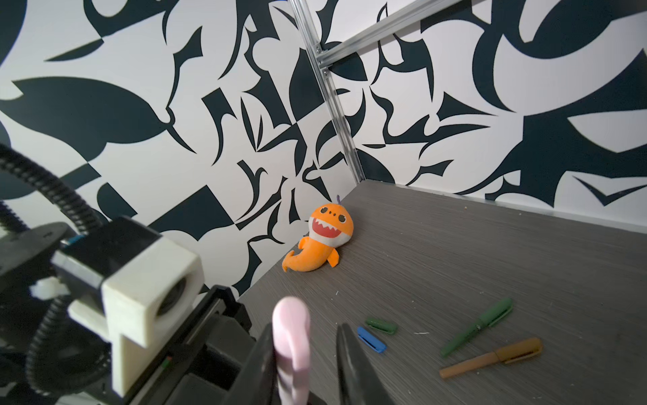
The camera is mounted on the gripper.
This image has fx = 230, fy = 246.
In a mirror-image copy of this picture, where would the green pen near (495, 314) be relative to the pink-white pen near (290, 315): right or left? left
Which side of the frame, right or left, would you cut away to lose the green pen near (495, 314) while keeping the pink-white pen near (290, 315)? right
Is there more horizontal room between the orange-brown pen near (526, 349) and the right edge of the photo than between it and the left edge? no
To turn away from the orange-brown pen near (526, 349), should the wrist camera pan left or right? left
